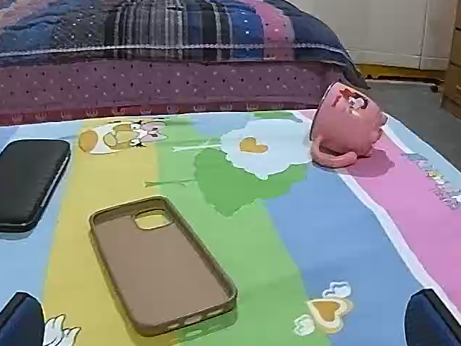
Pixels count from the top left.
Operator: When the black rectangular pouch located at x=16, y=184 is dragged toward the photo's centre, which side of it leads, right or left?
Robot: Right
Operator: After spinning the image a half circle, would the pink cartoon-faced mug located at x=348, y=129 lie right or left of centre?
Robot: Left
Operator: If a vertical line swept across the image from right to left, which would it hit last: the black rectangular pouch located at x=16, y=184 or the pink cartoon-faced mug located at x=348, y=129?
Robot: The black rectangular pouch
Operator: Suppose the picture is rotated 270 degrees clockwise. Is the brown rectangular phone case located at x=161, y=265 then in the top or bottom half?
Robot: Bottom
